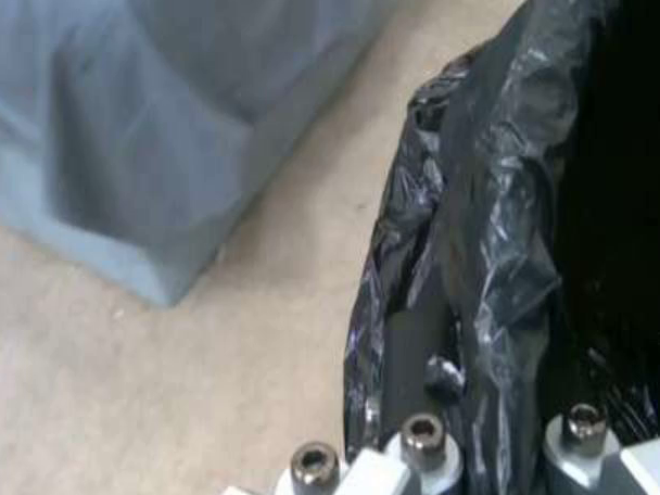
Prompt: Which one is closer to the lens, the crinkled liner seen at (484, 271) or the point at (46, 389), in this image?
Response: crinkled liner seen at (484, 271)

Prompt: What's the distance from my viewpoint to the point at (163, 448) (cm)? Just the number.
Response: 55.6

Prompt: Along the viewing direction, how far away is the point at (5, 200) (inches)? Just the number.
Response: 28.3

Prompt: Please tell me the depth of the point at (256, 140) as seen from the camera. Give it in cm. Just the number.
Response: 67.8

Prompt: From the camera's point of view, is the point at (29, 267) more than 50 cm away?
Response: yes

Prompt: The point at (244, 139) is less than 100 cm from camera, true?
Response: yes

